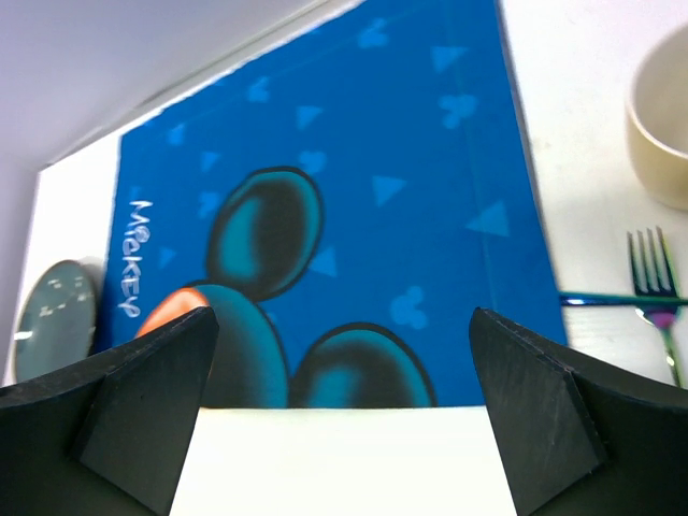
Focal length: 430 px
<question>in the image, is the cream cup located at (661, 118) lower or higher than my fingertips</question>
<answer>higher</answer>
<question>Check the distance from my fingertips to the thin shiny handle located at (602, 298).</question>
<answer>22.0 centimetres</answer>
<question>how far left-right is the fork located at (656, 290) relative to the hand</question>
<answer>right: 20.1 centimetres</answer>
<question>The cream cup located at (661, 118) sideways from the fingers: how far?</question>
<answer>right: 19.4 centimetres</answer>
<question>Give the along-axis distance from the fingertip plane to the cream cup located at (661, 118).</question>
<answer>14.9 centimetres</answer>
